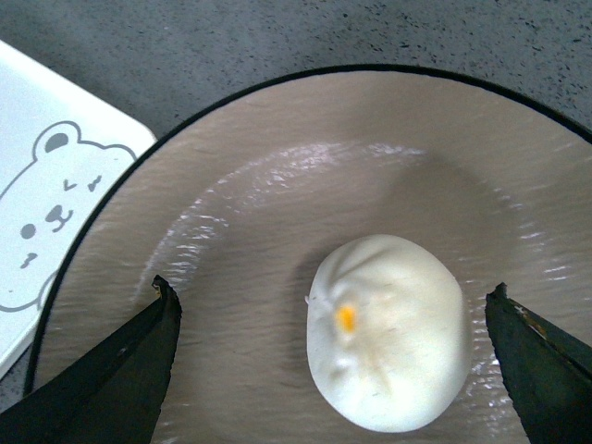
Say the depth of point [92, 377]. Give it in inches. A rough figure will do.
3 in from the camera.
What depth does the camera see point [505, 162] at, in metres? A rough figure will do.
Depth: 0.13 m.
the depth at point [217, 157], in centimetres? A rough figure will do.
It's 16 cm away.
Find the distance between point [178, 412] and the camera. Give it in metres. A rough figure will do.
Somewhere near 0.14 m.
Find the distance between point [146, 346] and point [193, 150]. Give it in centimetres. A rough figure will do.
Approximately 10 cm.
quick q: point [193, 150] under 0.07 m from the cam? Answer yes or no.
no
